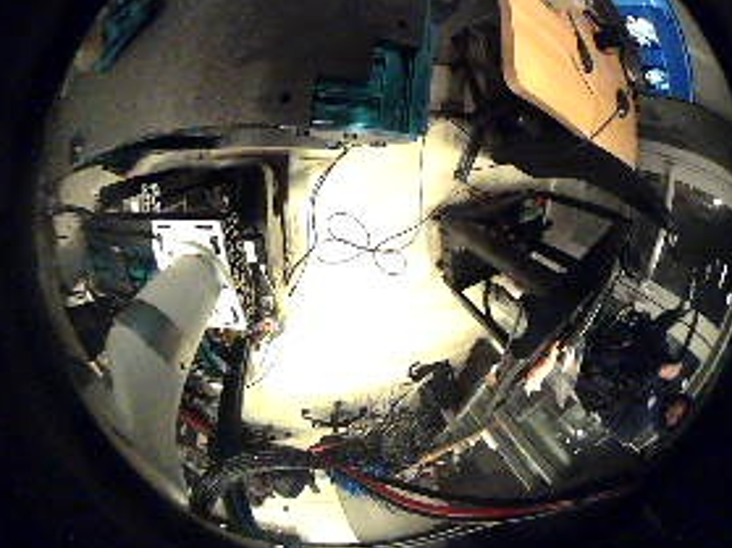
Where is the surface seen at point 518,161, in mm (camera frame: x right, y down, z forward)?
(475, -326, 429)

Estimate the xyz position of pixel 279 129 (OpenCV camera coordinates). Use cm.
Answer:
(-8.6, -12.5, 14.3)

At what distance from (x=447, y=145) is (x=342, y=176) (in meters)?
0.616

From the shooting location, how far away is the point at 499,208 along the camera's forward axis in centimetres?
93.1

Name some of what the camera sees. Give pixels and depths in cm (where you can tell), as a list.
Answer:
- pale floor (368, 294): 129.7 cm
- tan board (565, 51)

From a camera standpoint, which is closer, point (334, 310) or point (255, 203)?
point (255, 203)

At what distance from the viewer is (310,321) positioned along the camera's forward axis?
131.8 cm

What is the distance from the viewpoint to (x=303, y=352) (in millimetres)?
1469

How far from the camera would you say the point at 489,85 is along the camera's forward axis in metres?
0.624

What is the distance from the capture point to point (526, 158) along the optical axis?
38.9 centimetres

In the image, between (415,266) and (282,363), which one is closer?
(415,266)

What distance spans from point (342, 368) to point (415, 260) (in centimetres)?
110.8

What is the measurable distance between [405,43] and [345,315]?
4.452 ft

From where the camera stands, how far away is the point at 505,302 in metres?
1.098

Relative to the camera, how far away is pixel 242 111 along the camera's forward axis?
11.5cm

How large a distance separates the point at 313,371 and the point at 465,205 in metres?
1.711

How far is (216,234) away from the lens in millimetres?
239

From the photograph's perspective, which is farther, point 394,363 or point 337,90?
point 394,363
